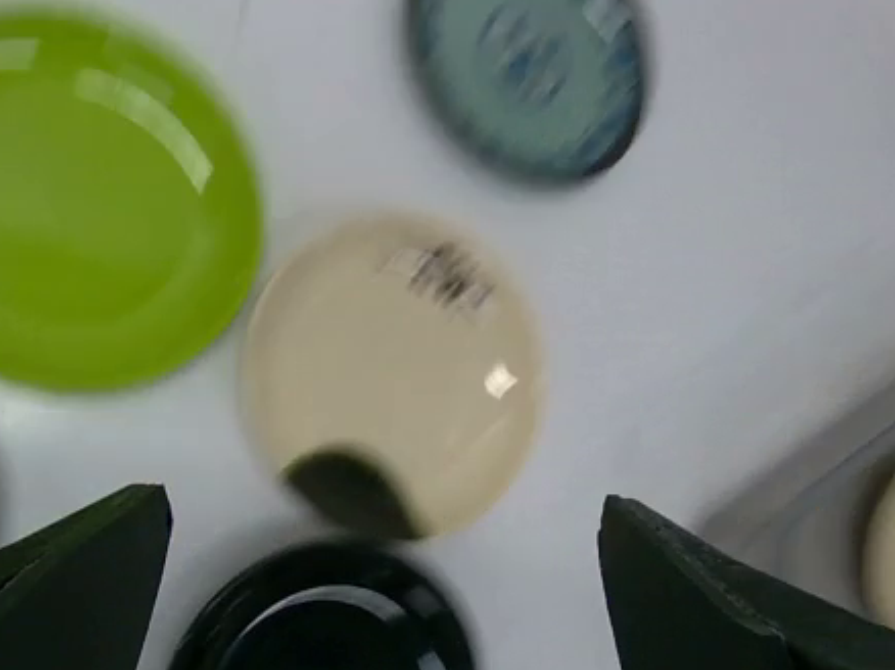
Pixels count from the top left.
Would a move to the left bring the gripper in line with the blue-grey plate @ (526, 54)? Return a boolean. False
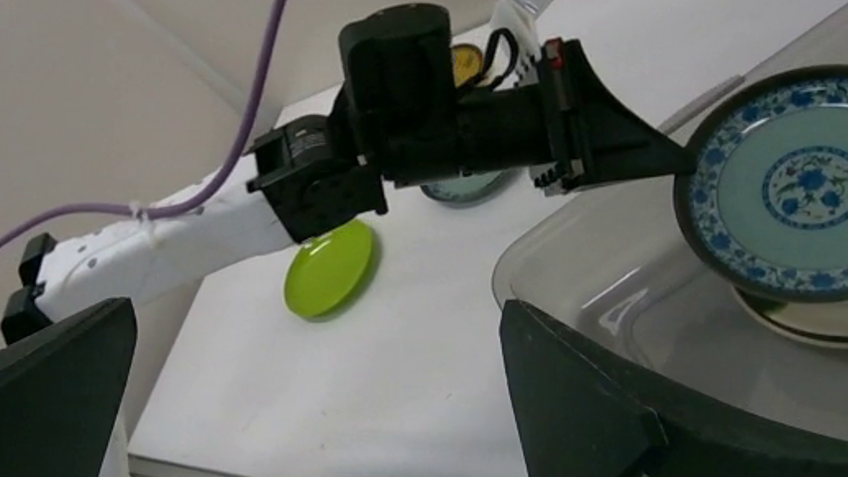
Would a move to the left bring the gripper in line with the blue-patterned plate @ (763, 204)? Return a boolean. False
